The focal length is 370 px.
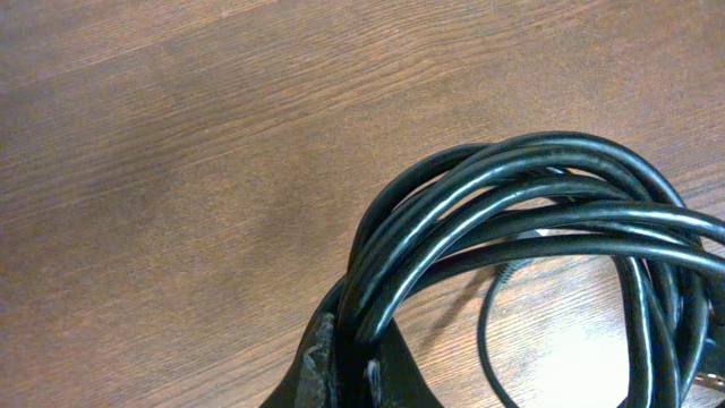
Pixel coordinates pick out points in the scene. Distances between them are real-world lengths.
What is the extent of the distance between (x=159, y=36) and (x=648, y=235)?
1.089 feet

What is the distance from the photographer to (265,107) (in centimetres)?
27.5

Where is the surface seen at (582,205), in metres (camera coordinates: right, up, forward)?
(0.055, 0.000, 0.092)

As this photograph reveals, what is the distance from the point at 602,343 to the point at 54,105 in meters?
0.432

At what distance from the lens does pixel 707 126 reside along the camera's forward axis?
0.273 metres

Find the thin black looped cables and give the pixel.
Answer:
[532, 204]

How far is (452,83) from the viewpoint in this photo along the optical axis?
278mm

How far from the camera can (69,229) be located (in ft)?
0.855

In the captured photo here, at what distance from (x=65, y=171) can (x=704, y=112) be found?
478 mm

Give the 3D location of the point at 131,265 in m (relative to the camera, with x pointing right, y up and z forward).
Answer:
(-0.163, -0.043, 0.256)

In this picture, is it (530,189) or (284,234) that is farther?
(284,234)

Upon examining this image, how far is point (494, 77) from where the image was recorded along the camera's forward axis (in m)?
0.279

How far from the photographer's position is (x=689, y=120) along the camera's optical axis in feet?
0.896

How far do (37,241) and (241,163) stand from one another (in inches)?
6.07

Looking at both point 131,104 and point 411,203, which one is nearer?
point 411,203

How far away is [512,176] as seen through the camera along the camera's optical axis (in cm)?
9.4

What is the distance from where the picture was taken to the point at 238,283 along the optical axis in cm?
25.4

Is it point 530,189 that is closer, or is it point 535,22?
point 530,189
